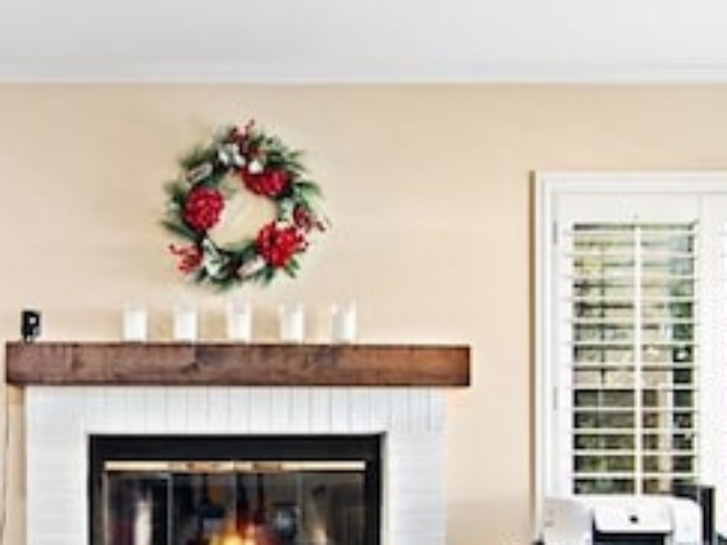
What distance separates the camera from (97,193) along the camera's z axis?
4181mm

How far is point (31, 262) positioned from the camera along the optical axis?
4120mm

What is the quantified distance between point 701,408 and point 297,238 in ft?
5.24

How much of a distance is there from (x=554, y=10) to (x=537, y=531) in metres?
1.81

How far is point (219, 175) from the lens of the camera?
4170mm

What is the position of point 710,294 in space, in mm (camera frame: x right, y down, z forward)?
(1245, 98, 4411)

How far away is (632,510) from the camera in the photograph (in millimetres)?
3787

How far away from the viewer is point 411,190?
14.3ft

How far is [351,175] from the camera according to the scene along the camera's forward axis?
433 centimetres

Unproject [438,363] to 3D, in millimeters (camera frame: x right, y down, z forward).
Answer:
(261, 335, 4195)

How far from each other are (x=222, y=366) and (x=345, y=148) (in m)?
0.94

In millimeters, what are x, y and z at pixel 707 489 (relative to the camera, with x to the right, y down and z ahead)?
(1128, 729, 3942)

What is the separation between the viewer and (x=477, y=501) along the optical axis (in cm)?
426

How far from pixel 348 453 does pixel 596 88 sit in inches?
64.0

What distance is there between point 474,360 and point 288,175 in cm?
96

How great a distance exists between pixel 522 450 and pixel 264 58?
5.57 feet

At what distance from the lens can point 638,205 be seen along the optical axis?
14.6 feet

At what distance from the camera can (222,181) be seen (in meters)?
4.18
